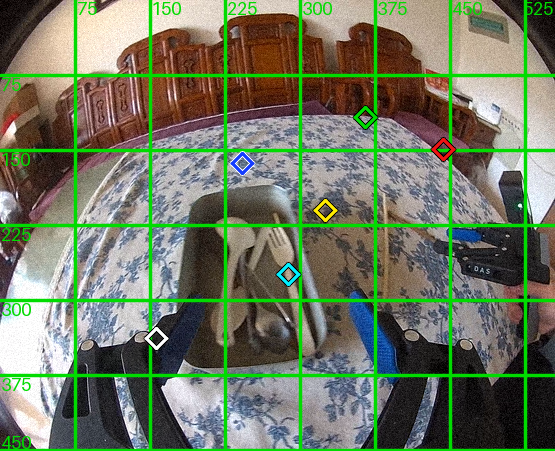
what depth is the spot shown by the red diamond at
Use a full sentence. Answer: From the look of it, the spot shown by the red diamond is 76.5 cm from the camera.
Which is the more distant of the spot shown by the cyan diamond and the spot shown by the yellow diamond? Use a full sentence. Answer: Given the spot shown by the cyan diamond and the spot shown by the yellow diamond, the farther one from the lens is the spot shown by the yellow diamond.
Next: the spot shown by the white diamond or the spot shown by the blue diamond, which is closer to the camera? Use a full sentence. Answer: Comparing the spot shown by the white diamond with the spot shown by the blue diamond, the nearer to the camera is the spot shown by the white diamond.
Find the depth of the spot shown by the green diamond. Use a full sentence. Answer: Measured from the camera, the spot shown by the green diamond is 63.0 cm away.
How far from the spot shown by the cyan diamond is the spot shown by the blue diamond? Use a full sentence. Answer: The distance separating the spot shown by the blue diamond and the spot shown by the cyan diamond is roughly 28.1 cm.
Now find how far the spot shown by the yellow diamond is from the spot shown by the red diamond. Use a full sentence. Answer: A string stretched from the spot shown by the red diamond to the spot shown by the yellow diamond would measure 97.4 cm.
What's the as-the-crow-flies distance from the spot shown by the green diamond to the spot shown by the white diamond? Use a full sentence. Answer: The vector from the spot shown by the green diamond to the spot shown by the white diamond has a length of 81.4 cm.
